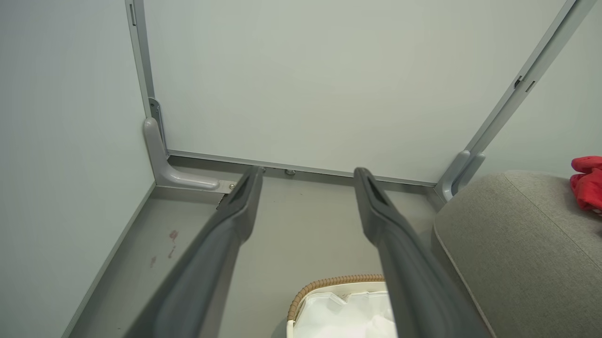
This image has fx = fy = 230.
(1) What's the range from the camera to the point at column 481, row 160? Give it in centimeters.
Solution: 78 cm.
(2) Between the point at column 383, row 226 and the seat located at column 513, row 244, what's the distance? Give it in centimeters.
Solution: 51 cm.
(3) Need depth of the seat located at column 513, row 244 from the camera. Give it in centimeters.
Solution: 41 cm.
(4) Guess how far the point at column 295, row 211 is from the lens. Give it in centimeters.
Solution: 70 cm.
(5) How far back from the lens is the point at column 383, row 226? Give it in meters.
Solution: 0.07 m.
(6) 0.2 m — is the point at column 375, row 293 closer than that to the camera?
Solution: No.
